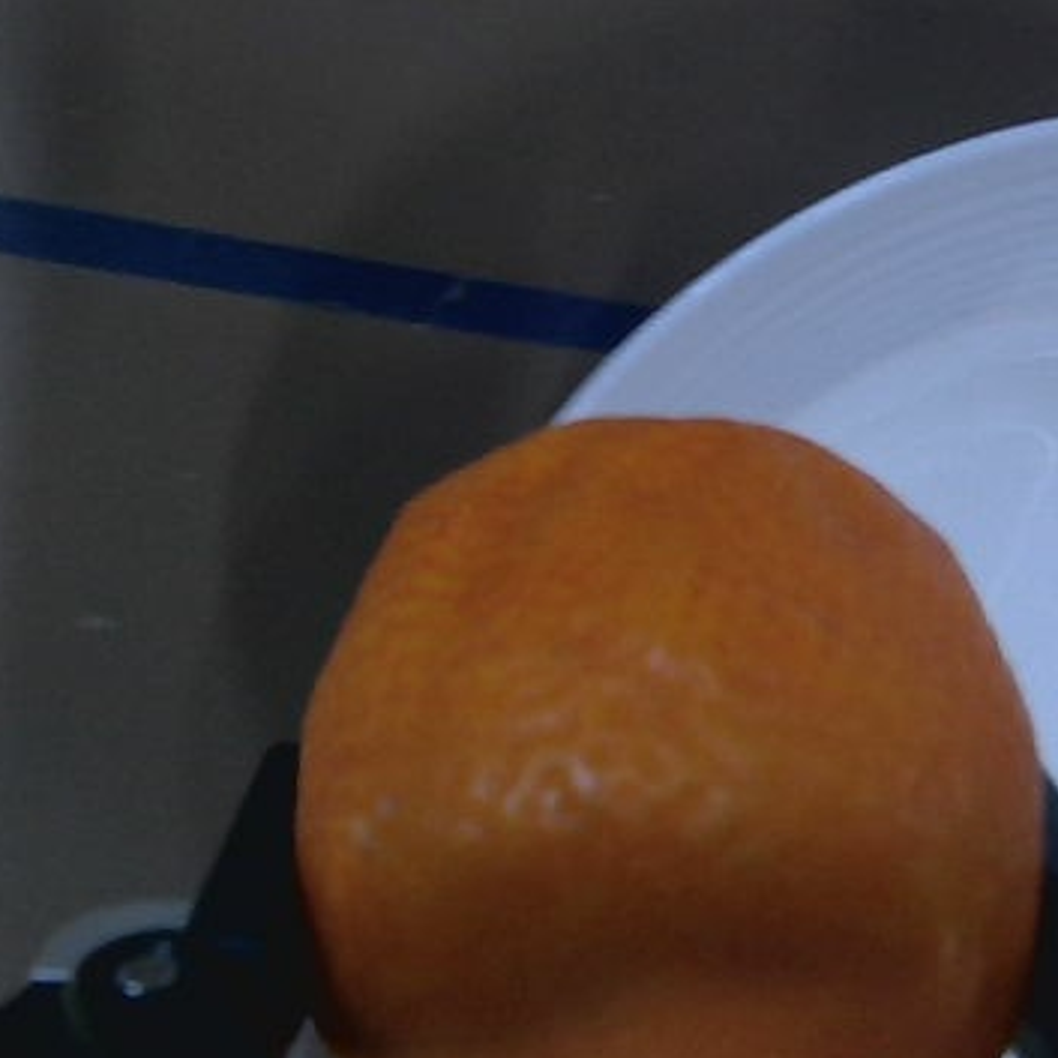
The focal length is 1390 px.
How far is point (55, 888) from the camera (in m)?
0.281
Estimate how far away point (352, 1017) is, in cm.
12.2
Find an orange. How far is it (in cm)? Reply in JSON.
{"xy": [669, 765], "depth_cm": 11.8}
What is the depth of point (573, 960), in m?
0.119
